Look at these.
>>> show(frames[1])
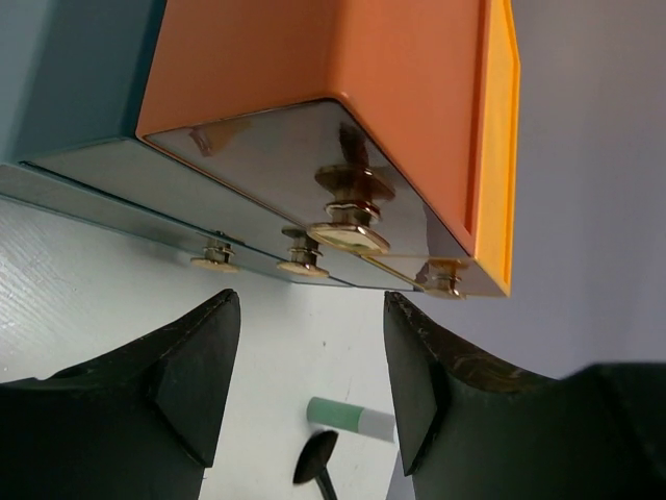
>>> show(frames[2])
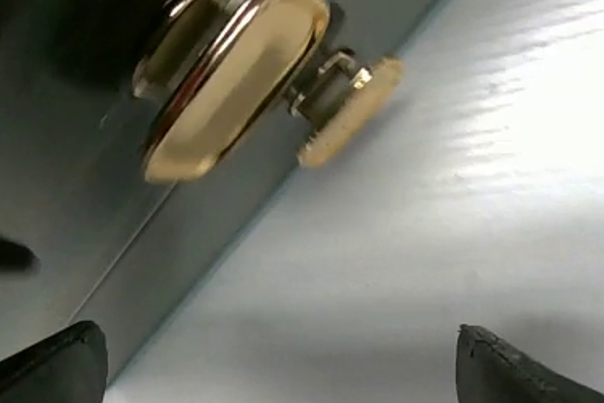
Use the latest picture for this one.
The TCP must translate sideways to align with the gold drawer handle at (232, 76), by 0.007 m to the left.
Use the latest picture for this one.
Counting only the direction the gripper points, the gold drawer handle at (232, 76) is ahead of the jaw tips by 0.017 m.
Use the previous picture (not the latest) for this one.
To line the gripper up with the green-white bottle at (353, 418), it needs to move 0.039 m to the right.
